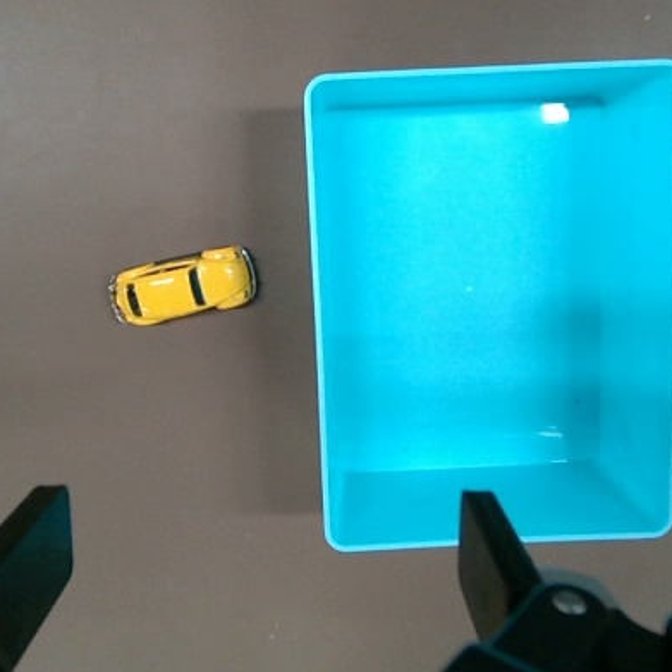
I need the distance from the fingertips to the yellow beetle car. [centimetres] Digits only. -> 34.9
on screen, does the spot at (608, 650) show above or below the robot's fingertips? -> below
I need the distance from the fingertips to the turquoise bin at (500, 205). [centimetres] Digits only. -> 40.1
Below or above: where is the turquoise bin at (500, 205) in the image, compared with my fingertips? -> above
